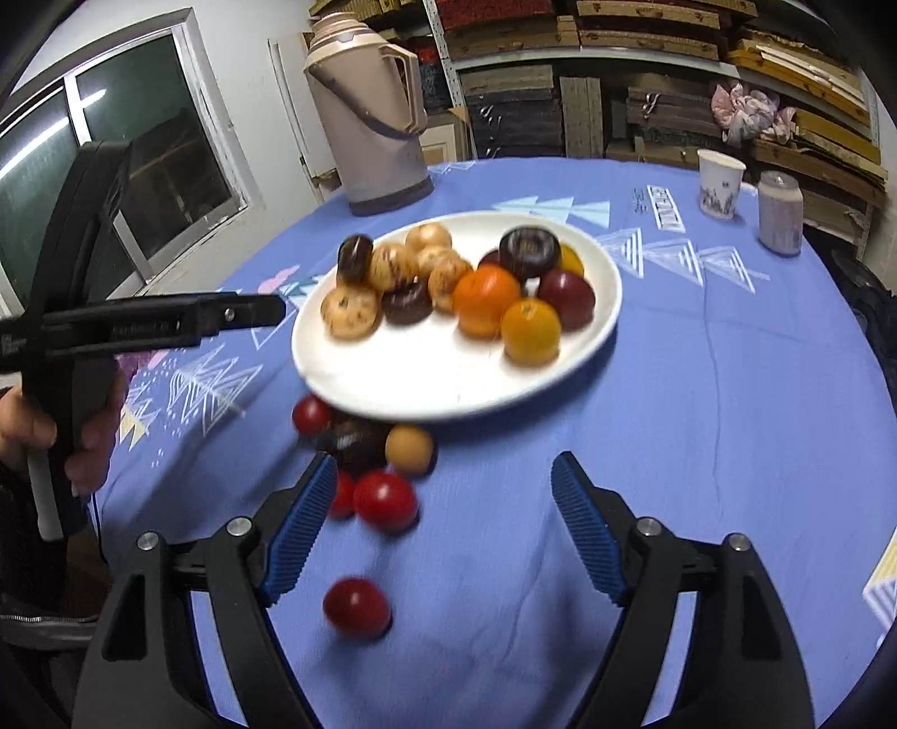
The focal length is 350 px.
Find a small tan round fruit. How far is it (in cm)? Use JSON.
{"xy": [408, 448], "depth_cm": 17.4}
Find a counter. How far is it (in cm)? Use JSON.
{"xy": [702, 427], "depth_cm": 15.7}
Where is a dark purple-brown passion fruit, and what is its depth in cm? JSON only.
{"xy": [353, 442], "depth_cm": 17.7}
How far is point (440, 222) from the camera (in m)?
0.344
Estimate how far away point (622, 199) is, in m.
0.386
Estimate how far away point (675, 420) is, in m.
0.166
